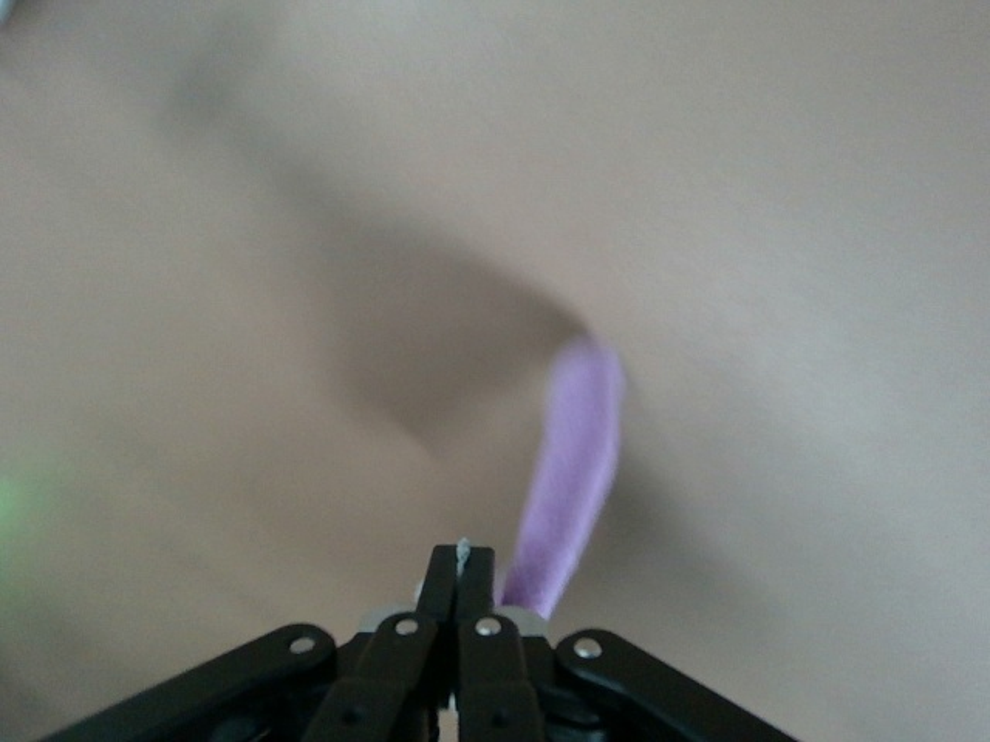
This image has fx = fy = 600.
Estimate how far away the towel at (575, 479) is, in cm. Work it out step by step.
Real span ≈ 5.9 cm
Endpoints: (536, 470), (610, 487)
Span in the image = sqrt((610 - 536)^2 + (487 - 470)^2) = 76 px
Distance = focal length * real span / span in the image = 600 * 5.9 / 76 = 46.6 cm
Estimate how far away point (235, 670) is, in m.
0.103
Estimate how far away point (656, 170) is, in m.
0.393
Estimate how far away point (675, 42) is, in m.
0.366
